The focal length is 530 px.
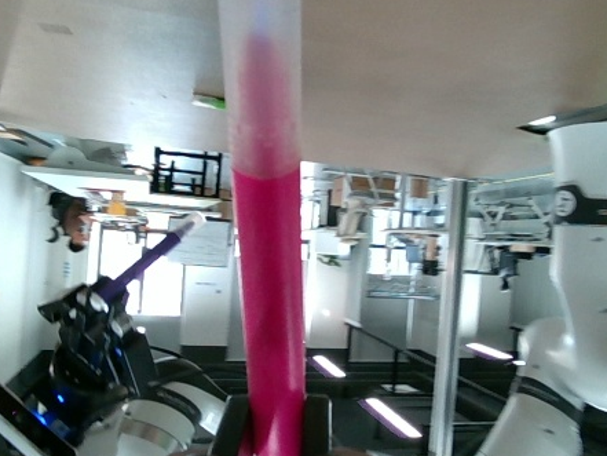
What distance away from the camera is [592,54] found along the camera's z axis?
498 mm

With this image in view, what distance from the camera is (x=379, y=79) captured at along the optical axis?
62.8cm

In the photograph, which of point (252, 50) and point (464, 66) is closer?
point (252, 50)

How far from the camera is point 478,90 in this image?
2.093ft

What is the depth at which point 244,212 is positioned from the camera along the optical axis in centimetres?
11.8

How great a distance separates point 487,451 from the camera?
0.735 metres

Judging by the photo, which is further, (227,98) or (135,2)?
(135,2)

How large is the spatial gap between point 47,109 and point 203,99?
35.3 centimetres

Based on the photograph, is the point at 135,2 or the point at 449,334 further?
the point at 449,334

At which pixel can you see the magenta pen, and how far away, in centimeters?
(262, 233), 11.9 centimeters

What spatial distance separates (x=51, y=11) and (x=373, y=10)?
0.306 metres

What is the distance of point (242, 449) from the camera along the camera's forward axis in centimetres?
14.0

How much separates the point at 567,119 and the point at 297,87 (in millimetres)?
737

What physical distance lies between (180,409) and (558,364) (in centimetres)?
50.5

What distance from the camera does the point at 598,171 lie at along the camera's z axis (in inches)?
27.33

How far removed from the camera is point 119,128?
1068 millimetres

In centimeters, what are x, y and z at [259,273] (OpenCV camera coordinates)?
(-1.0, 1.0, 12.3)

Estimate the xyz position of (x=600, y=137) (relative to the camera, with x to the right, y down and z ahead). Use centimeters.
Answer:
(39.1, -12.0, 68.9)
